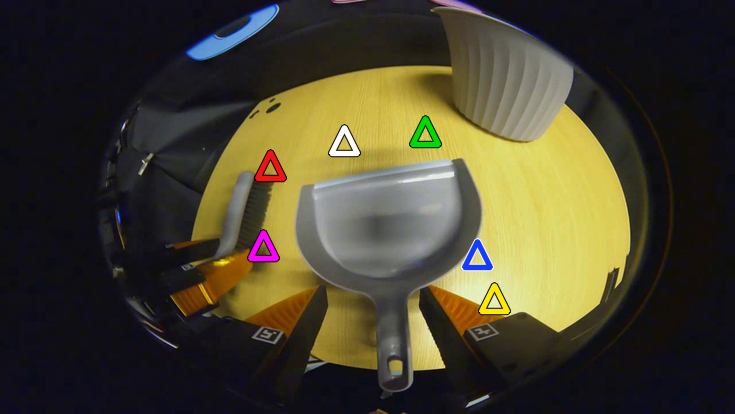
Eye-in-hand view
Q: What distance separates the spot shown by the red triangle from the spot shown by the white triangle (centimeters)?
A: 15.2 cm.
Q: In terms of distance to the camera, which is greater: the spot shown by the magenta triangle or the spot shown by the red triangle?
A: The spot shown by the red triangle.
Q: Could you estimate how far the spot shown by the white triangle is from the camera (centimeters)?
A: 27.4 cm.
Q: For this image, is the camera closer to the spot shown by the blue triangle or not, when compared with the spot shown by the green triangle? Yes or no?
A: Yes.
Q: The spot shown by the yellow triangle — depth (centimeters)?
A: 14.3 cm.
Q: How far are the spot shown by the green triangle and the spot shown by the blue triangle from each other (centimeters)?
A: 21.0 cm.
